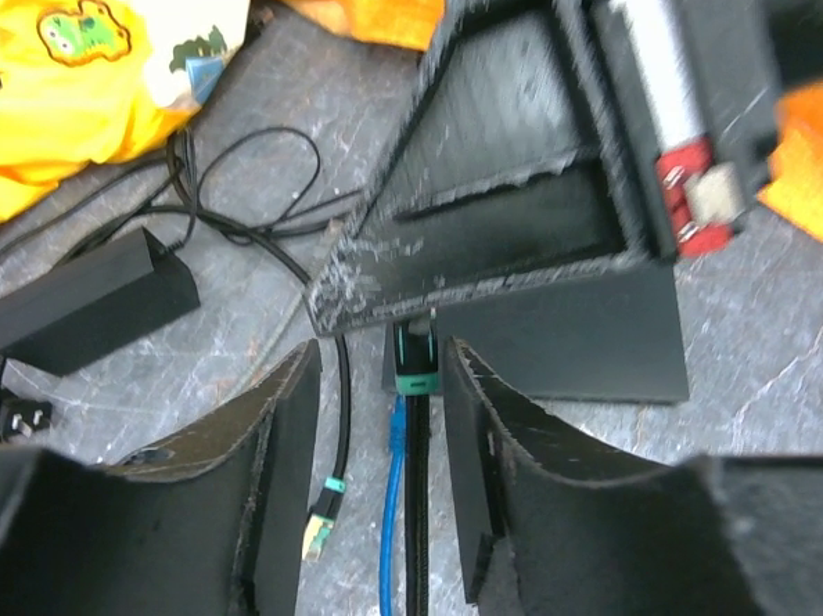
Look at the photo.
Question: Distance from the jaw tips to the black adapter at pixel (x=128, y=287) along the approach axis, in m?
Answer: 0.118

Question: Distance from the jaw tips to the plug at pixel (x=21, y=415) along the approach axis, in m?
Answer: 0.070

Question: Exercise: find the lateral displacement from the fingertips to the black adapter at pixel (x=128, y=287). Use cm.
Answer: 14.8 to the left

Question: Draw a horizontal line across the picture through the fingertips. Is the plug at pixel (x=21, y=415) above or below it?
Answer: below

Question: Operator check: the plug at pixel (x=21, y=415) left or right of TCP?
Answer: left

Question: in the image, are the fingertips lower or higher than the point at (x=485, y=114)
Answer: lower

